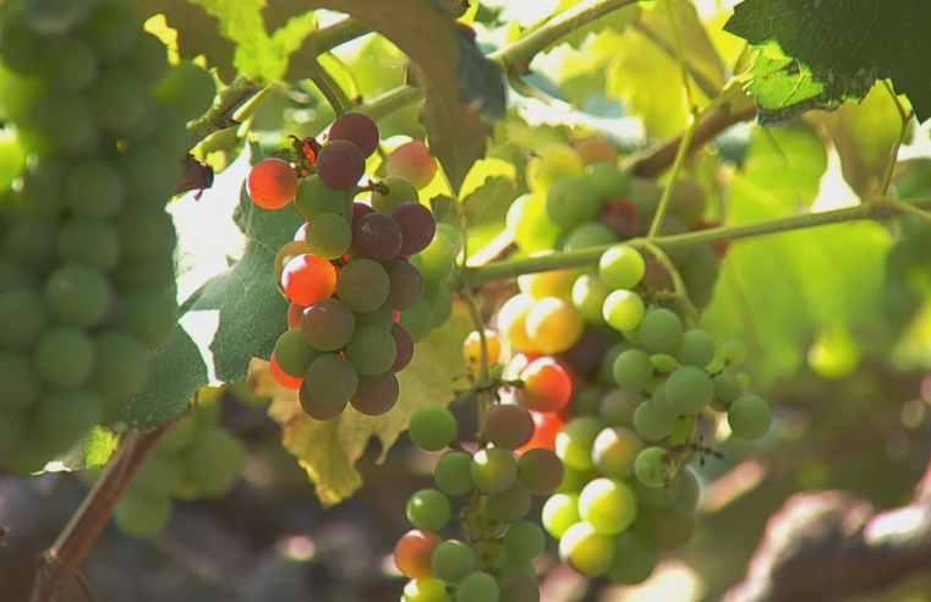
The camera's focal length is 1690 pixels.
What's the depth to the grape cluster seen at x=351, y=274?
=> 0.427 meters
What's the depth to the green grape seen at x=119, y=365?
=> 0.362 meters
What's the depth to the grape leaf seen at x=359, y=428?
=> 0.560 meters
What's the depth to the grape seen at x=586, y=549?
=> 0.529 meters
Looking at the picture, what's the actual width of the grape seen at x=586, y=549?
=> 0.013 meters
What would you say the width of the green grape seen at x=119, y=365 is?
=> 0.015 meters
